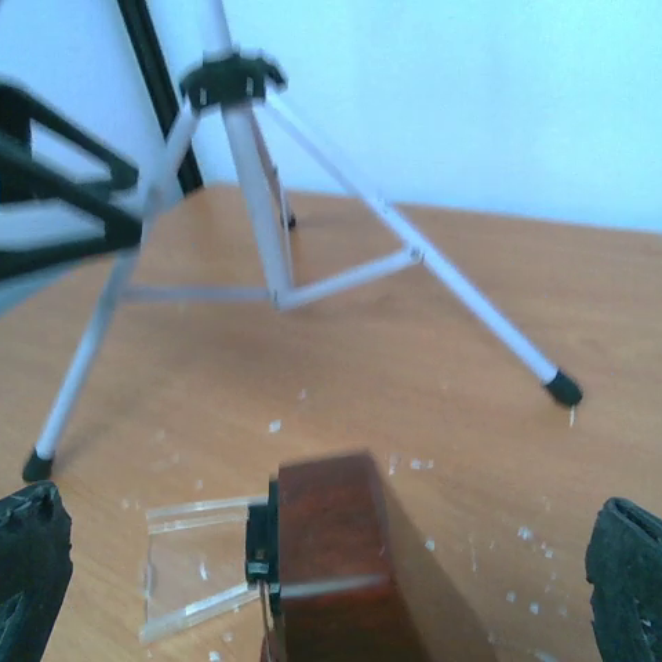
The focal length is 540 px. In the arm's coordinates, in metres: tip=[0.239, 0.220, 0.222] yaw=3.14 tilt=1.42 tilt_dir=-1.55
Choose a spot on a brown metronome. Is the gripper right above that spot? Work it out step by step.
Brown metronome: at (346, 571)
Where the gripper would land: (350, 587)
Offset right in the picture ≈ 0.000 m
Offset up in the picture ≈ 0.003 m
Picture right, in the arm's axes = (cos(yaw), sin(yaw)) = (cos(3.14), sin(3.14)) = (-1.000, 0.002)
Picture up, in the arm's axes = (-sin(yaw), cos(yaw)) = (-0.002, -1.000)
Move = offset right * picture right + offset up * picture up = 0.000 * (-1.000, 0.002) + 0.003 * (-0.002, -1.000) = (0.000, -0.003) m
Target = tip + move = (0.239, 0.220) + (0.000, -0.003) = (0.239, 0.217) m
Distance to move = sqrt(0.000^2 + (-0.003)^2) = 0.003 m
Lined up (within 0.02 m)? 0.003 < 0.02, so yes
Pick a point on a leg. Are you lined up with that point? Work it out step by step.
Leg: at (562, 386)
Where the gripper would land: (350, 587)
Offset right in the picture ≈ 0.135 m
Offset up in the picture ≈ 0.223 m
Picture right, in the arm's axes = (cos(yaw), sin(yaw)) = (cos(3.14), sin(3.14)) = (-1.000, 0.002)
Picture up, in the arm's axes = (-sin(yaw), cos(yaw)) = (-0.002, -1.000)
Move = offset right * picture right + offset up * picture up = 0.135 * (-1.000, 0.002) + 0.223 * (-0.002, -1.000) = (-0.135, -0.223) m
Target = tip + move = (0.239, 0.220) + (-0.135, -0.223) = (0.104, -0.003) m
Distance to move = sqrt((-0.135)^2 + (-0.223)^2) = 0.261 m
Lined up (within 0.02 m)? 0.261 >= 0.02, so no
